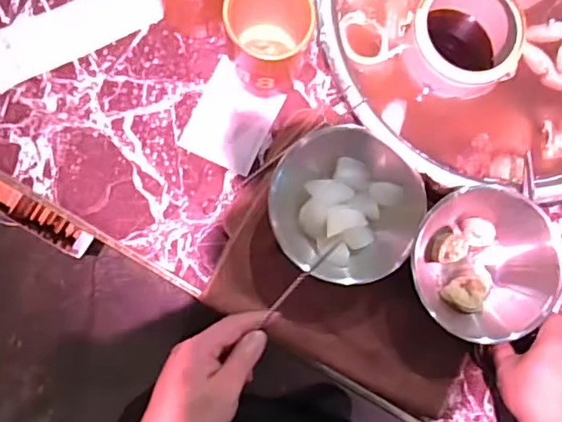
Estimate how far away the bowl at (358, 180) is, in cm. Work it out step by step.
Edge pixels: (347, 124), (347, 285)
True size ≈ 16.3 cm
Size in the image = 285 - 124 = 161 px
Focal length ≈ 570 px
Distance from the camera = focal length × true size / size in the image = 570 × 16.3 / 161 = 57.7 cm
